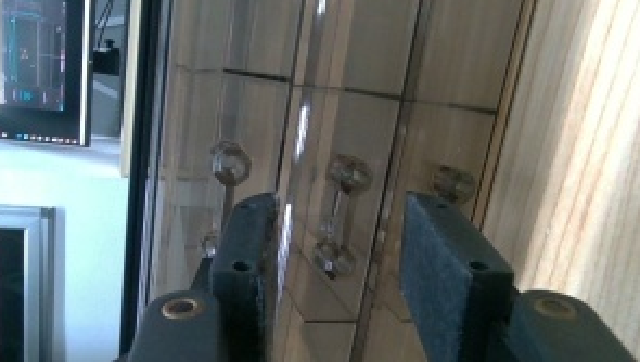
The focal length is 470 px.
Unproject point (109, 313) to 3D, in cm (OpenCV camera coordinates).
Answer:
(-61.0, 38.3, 130.9)

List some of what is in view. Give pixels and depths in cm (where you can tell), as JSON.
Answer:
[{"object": "monitor", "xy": [31, 48], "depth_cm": 144.2}, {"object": "small clear drawer handle", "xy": [333, 215]}]

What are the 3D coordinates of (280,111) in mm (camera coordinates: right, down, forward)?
(-11, -18, 127)

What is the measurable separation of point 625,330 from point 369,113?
0.274ft

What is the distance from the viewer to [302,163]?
0.432ft

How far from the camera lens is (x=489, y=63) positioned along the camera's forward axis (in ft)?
0.479

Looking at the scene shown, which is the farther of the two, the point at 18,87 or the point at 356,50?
the point at 18,87

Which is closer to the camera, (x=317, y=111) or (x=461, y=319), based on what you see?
(x=461, y=319)

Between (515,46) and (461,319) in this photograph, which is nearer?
(461,319)

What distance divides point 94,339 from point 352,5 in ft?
4.727

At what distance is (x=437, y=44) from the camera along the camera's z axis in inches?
5.46

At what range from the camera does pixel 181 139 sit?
119mm

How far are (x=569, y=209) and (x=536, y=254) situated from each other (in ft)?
0.055

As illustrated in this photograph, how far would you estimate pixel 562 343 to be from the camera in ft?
0.206

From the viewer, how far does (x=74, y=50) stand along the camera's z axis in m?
1.484

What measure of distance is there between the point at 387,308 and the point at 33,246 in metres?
1.343

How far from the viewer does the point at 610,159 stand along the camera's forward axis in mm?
122

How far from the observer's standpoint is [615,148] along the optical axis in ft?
0.399
